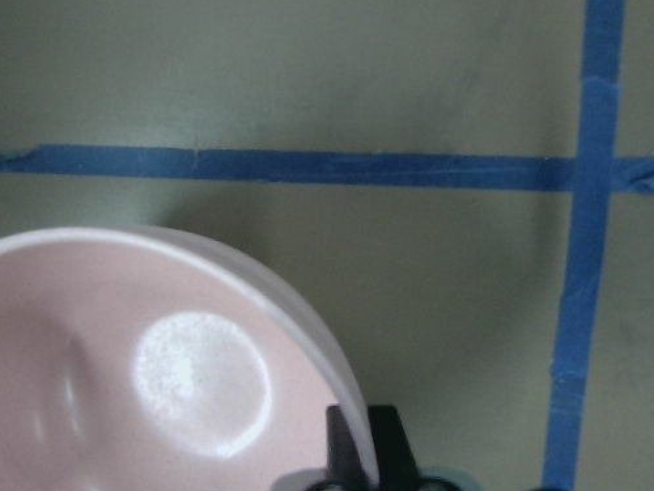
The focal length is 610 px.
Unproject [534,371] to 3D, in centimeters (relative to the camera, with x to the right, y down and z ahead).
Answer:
(6.3, 3.8, 18.8)

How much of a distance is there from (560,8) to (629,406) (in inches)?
4.65

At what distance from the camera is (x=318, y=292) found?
0.193 metres

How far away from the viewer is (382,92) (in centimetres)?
17.5

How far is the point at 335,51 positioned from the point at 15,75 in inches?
4.13

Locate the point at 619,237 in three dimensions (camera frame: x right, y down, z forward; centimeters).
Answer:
(8.3, -0.2, 17.4)

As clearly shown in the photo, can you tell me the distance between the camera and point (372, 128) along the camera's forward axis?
0.178 m

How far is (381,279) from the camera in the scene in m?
0.189

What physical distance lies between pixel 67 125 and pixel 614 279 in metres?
0.175

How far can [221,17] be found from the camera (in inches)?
6.99

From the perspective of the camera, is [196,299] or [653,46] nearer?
[653,46]

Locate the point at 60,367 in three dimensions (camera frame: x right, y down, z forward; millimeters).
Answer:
(-83, 38, 190)

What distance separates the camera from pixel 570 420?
0.623 feet

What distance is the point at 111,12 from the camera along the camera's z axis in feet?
0.600

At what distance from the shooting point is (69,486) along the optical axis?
190 mm

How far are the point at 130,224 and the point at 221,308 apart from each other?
43 mm

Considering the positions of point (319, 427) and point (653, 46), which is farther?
point (319, 427)

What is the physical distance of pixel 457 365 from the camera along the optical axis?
0.629 ft

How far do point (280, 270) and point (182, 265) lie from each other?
1.42 inches

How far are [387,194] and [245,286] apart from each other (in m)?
0.060
